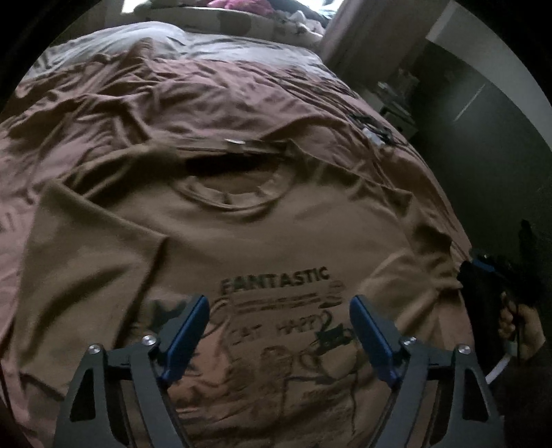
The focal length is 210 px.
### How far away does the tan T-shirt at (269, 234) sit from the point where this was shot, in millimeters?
Roughly 226 mm.

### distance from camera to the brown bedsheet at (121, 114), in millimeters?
Roughly 212 mm.

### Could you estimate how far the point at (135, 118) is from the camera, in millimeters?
Roughly 214 mm.

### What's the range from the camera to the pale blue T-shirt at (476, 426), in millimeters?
No pale blue T-shirt in this image.

